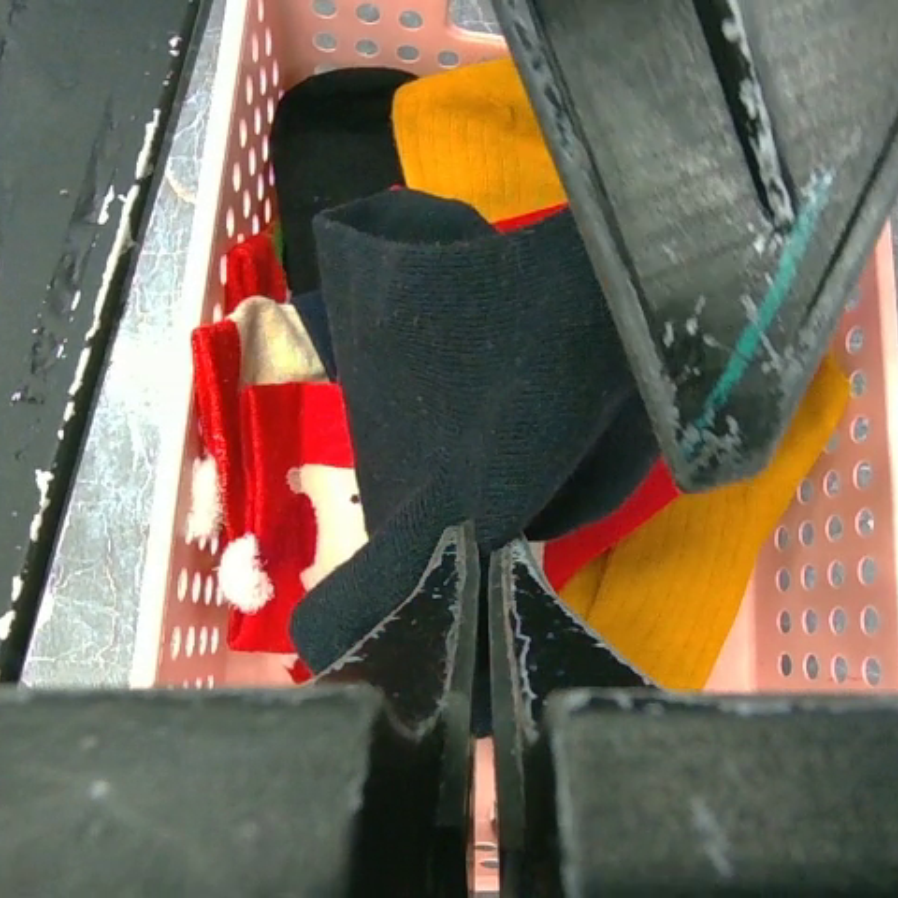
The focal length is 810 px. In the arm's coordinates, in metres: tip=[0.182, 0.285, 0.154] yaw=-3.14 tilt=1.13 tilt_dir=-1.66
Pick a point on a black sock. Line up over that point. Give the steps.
Black sock: at (332, 141)
Spot straight below the gripper: (413, 590)
Gap right in the picture ≈ -0.036 m
Gap up in the picture ≈ 0.155 m
Picture right, in the arm's axes = (cos(yaw), sin(yaw)) = (cos(-3.14), sin(-3.14)) = (-1.000, -0.002)
Picture up, in the arm's axes = (-sin(yaw), cos(yaw)) = (0.002, -1.000)
Move = gap right × picture right + gap up × picture up = -0.036 × (-1.000, -0.002) + 0.155 × (0.002, -1.000) = (0.036, -0.155) m
Target = tip + move = (0.182, 0.285) + (0.036, -0.155) = (0.218, 0.130) m
Length of the move = √(0.036² + (-0.155)²) = 0.159 m
Lined up already (within 0.02 m)? 0.159 ≥ 0.02, so no
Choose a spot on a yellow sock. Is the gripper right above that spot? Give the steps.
Yellow sock: at (468, 139)
Spot straight below the gripper: (413, 590)
Gap right in the picture ≈ 0.011 m
Gap up in the picture ≈ 0.154 m
Picture right, in the arm's axes = (cos(yaw), sin(yaw)) = (cos(-3.14), sin(-3.14)) = (-1.000, -0.002)
Picture up, in the arm's axes = (-sin(yaw), cos(yaw)) = (0.002, -1.000)
Move = gap right × picture right + gap up × picture up = 0.011 × (-1.000, -0.002) + 0.154 × (0.002, -1.000) = (-0.011, -0.154) m
Target = tip + move = (0.182, 0.285) + (-0.011, -0.154) = (0.171, 0.131) m
Length of the move = √((-0.011)² + (-0.154)²) = 0.154 m
Lined up (within 0.02 m)? 0.154 ≥ 0.02, so no
